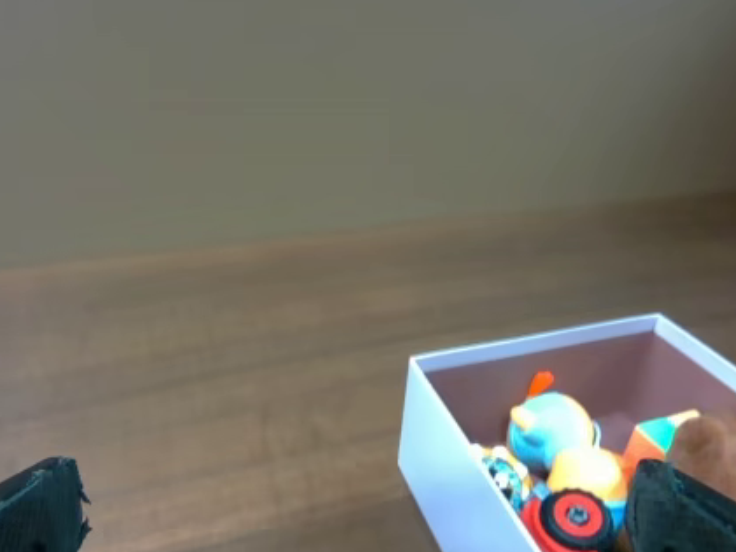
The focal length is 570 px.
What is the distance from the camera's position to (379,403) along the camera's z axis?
430 millimetres

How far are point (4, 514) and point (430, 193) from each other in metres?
0.659

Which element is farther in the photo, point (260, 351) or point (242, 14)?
point (242, 14)

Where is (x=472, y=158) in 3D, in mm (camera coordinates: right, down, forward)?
(128, -144, 703)

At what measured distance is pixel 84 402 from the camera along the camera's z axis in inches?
16.28

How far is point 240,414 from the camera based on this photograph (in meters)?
0.412

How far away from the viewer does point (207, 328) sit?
0.501 metres

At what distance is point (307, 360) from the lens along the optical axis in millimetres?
472

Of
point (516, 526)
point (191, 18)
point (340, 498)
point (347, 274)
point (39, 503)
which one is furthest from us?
point (347, 274)

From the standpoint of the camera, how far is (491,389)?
368 millimetres

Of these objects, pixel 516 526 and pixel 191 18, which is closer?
pixel 516 526

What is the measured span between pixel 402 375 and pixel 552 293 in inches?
8.47

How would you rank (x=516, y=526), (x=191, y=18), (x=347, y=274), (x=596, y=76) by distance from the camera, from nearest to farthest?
(x=516, y=526) < (x=191, y=18) < (x=347, y=274) < (x=596, y=76)

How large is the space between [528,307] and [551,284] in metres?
0.059

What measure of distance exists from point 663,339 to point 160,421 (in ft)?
1.164

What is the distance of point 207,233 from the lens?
63.3 centimetres

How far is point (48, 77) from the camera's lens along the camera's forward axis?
0.507 meters

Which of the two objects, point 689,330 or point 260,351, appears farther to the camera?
point 689,330

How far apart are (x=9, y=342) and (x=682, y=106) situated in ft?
2.747

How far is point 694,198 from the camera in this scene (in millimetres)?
854

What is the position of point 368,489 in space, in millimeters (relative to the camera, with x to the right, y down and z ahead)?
(0, 137, 361)

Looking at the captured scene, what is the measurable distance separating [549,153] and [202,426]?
0.555 metres

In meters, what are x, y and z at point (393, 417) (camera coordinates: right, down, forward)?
(0.019, 0.105, 0.418)
